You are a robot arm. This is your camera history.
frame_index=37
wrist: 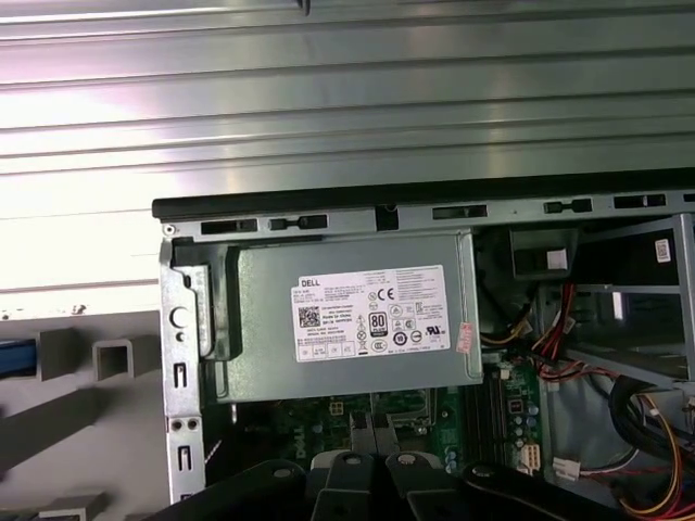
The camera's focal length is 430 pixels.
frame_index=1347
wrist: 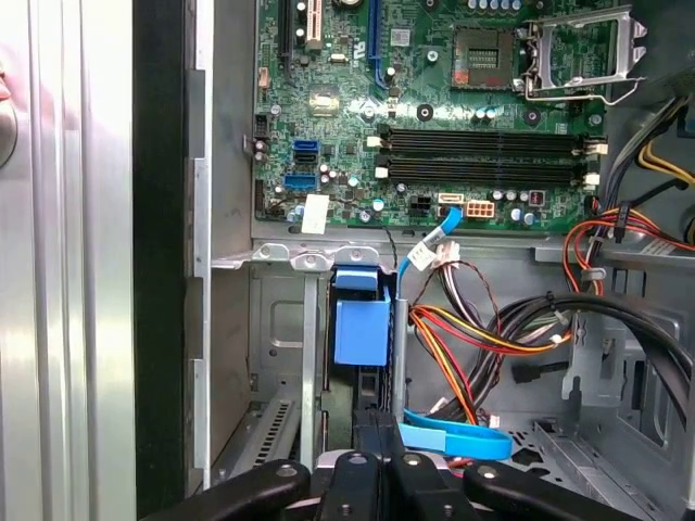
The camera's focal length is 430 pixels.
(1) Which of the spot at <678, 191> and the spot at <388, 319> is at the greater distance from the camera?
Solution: spot at <678, 191>
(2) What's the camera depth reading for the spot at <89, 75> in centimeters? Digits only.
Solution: 32.4
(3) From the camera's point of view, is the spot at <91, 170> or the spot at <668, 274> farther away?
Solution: spot at <91, 170>
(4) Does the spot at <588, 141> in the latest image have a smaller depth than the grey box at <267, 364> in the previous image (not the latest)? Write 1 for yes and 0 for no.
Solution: 0
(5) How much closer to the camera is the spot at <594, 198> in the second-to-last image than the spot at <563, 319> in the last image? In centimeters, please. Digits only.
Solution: 6.9
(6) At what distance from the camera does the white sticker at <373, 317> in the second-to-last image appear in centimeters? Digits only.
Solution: 21.6
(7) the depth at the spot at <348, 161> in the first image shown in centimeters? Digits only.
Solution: 38.1
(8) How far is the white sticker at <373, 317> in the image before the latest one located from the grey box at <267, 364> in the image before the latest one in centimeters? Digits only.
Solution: 5.7
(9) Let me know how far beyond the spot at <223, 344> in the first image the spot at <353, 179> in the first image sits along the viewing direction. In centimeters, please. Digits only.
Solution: 17.6
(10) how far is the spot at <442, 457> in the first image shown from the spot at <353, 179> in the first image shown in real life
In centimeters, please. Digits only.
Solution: 24.7
